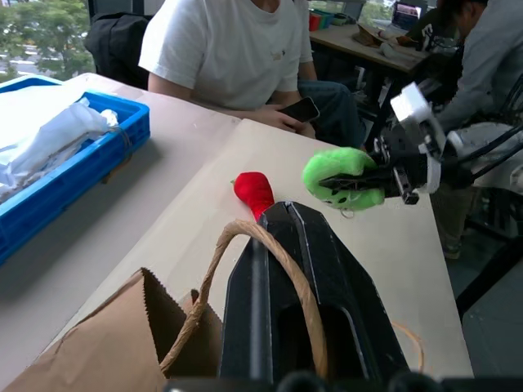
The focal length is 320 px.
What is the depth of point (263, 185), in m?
0.462
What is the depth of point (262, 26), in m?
0.829
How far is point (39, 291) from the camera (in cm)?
31.3
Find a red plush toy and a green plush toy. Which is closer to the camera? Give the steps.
Red plush toy: pixel (253, 189), depth ≈ 45.8 cm
Green plush toy: pixel (340, 161), depth ≈ 30.9 cm
Compare the depths: 30.9 < 45.8
Closer to the camera: green plush toy
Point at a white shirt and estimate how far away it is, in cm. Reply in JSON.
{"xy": [231, 51], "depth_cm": 79.7}
